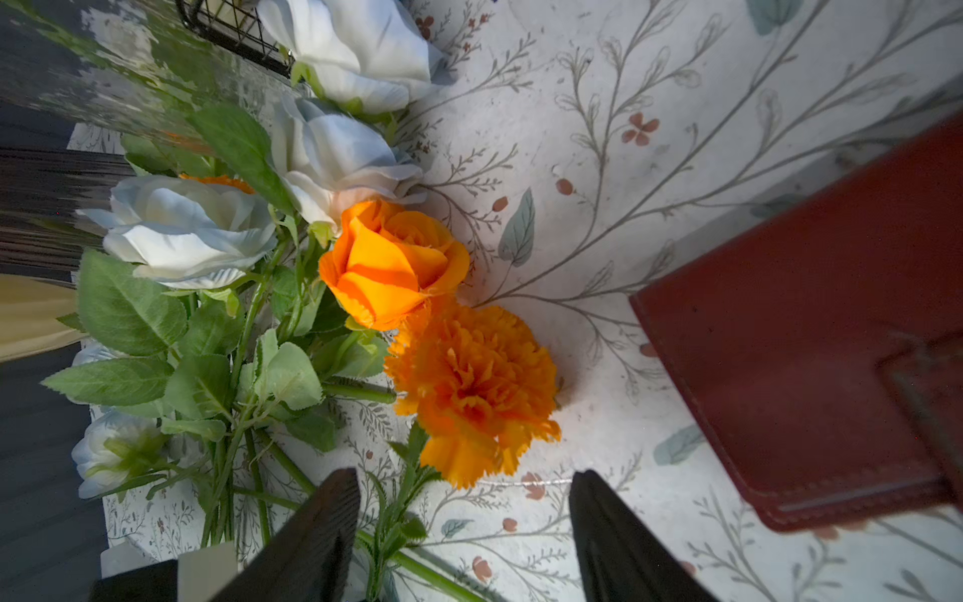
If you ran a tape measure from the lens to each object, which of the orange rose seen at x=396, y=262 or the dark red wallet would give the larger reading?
the orange rose
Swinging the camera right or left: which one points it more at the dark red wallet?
right
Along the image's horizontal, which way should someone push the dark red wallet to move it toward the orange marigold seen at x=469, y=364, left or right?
left
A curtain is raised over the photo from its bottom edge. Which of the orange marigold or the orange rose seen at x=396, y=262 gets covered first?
the orange marigold
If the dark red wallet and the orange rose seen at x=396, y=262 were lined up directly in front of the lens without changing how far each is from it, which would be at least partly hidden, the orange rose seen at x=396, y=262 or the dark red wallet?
the orange rose
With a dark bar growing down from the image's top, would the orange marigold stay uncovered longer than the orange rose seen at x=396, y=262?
yes
